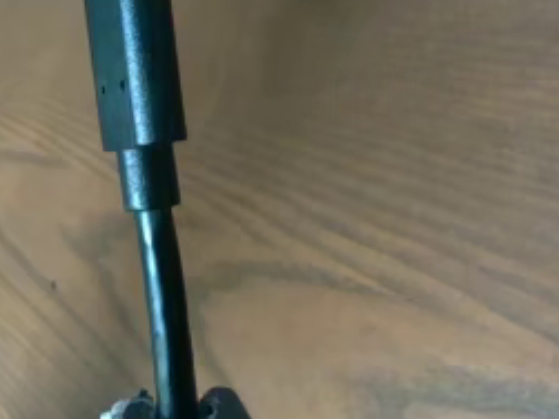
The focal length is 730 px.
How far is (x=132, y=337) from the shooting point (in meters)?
0.350

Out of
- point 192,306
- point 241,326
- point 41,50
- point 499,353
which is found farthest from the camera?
point 41,50

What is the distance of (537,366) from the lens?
0.767ft

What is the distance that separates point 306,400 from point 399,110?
118 mm

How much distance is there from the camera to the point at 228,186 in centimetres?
34.1

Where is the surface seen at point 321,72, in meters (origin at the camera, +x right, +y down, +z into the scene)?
(0.018, -0.061, 0.327)

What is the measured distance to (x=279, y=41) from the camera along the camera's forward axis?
35.0cm

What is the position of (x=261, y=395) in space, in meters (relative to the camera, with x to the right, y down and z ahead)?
(-0.008, 0.074, 0.292)

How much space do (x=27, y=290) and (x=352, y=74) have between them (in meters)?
0.237

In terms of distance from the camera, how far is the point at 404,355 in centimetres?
26.1

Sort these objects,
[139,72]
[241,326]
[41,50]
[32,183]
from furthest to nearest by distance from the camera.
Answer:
[41,50]
[32,183]
[241,326]
[139,72]

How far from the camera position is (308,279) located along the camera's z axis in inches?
11.64

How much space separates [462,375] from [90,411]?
19.2 centimetres

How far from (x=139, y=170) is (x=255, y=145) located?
248 millimetres

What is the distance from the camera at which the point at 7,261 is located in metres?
0.446

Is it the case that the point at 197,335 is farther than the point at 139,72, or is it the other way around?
the point at 197,335

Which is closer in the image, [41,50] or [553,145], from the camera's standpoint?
[553,145]

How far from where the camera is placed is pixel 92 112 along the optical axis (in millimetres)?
436

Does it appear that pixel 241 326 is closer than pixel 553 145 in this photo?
No

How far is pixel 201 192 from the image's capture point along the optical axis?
1.153ft

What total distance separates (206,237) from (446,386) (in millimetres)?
135

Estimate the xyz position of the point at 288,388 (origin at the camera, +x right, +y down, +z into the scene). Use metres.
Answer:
(0.002, 0.069, 0.286)

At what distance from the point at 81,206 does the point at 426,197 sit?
0.217 meters
